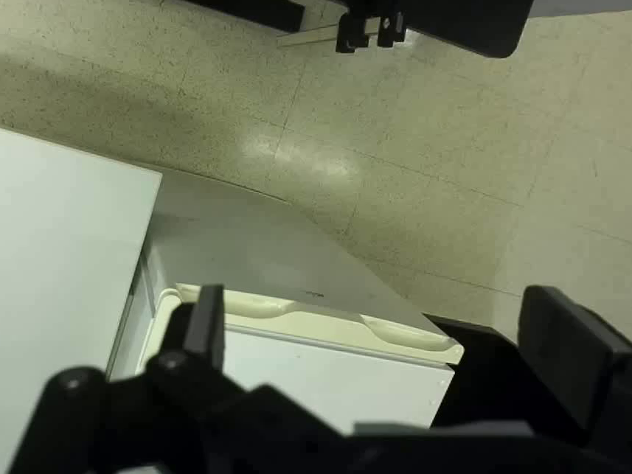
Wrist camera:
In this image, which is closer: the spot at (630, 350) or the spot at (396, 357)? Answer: the spot at (630, 350)
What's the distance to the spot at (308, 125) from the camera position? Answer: 5.5 ft
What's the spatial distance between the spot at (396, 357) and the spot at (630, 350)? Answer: 2.3 ft
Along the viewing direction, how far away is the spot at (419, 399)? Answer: 2.8 ft
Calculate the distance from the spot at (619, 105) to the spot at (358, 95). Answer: 3.3 ft
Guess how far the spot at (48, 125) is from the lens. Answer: 4.7 ft
